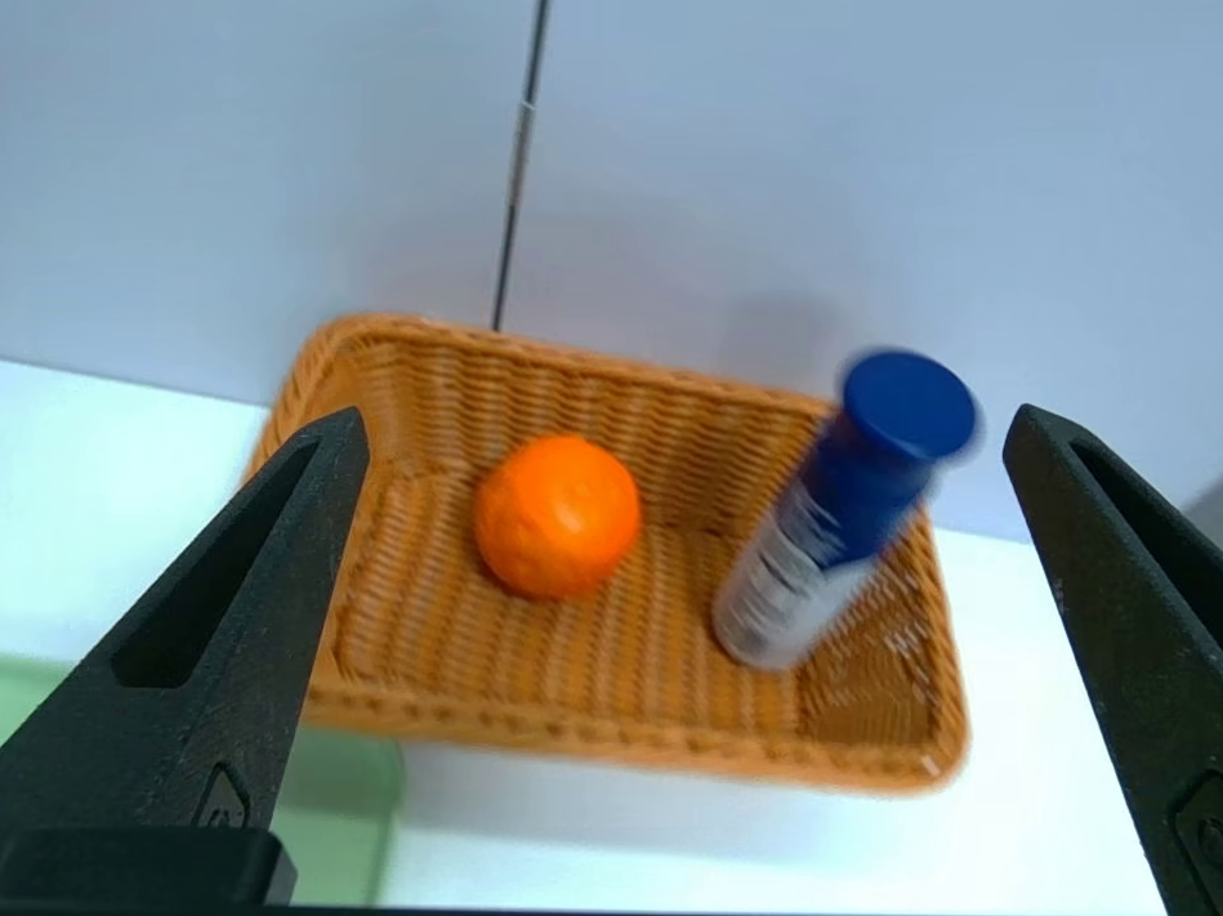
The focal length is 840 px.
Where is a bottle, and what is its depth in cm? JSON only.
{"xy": [838, 528], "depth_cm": 30.8}
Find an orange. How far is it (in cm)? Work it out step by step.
Position in the image: (558, 517)
Edges: (495, 579), (616, 458)
Apparent size = sqrt((616 - 495)^2 + (579 - 458)^2) = 171 px
True size ≈ 7.7 cm
Depth = focal length * true size / apparent size = 840 * 7.7 / 171 = 37.8 cm
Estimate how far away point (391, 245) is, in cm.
37.2
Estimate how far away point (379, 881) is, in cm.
32.2
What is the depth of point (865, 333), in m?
0.40
